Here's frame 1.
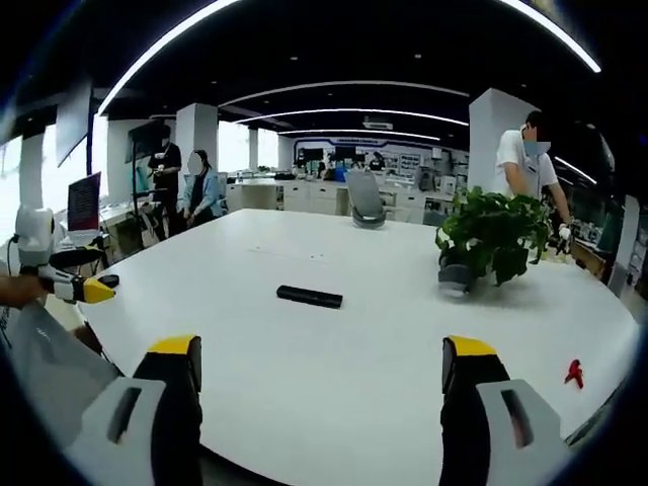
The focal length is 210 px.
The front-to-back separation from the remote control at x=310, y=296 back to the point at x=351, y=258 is 8.5 inches.
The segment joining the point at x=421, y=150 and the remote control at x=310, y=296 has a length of 210.3 inches.
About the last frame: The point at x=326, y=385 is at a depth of 10.5 inches.
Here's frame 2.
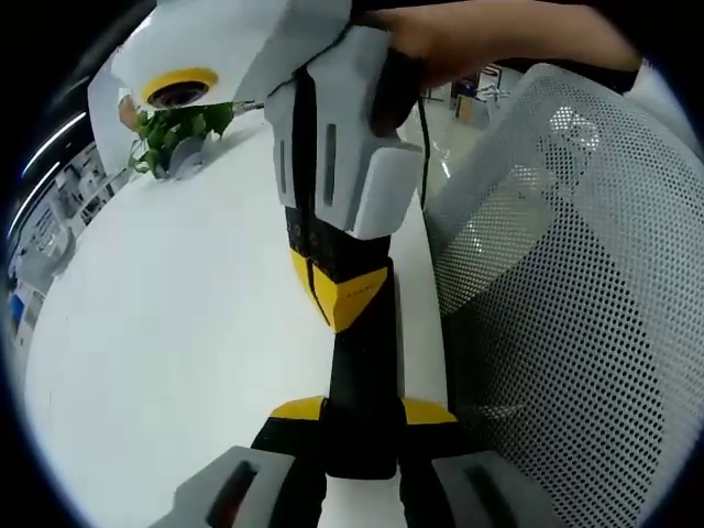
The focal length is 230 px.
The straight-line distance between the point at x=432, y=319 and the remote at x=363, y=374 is 2.7 inches.
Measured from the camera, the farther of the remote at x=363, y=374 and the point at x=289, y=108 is the remote at x=363, y=374.
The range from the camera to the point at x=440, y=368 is 5.3 inches.
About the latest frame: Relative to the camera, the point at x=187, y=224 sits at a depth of 9.6 inches.
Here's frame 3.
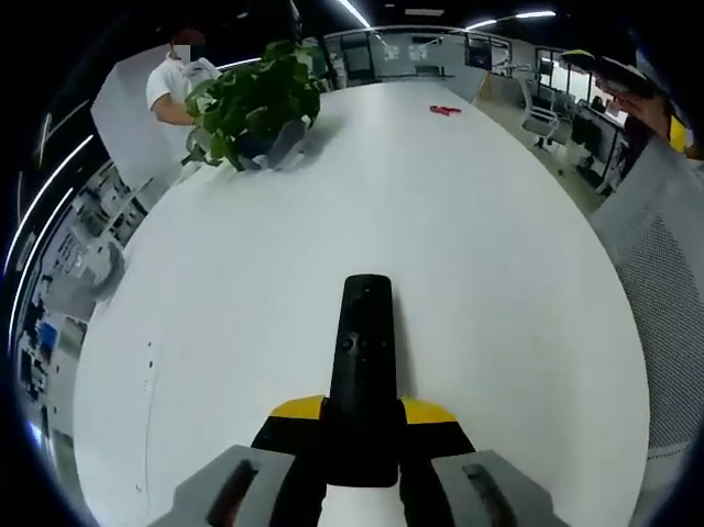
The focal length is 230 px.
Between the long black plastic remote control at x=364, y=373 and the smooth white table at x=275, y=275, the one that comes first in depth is the long black plastic remote control.
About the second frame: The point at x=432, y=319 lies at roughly 6.2 inches from the camera.
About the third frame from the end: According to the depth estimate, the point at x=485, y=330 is 13.2 inches from the camera.
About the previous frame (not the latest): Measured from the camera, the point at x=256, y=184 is 11.6 inches away.
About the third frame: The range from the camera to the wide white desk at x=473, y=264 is 8.0 inches.
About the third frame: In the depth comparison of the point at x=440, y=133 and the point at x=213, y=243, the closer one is the point at x=213, y=243.
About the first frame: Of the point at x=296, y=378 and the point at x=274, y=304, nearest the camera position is the point at x=296, y=378.
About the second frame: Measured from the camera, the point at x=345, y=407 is 4.0 inches away.
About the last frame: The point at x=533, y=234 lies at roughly 8.3 inches from the camera.
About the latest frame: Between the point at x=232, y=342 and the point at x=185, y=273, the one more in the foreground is the point at x=232, y=342.
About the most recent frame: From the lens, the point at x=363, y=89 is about 36.1 inches away.
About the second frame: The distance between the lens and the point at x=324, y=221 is 3.4 inches.
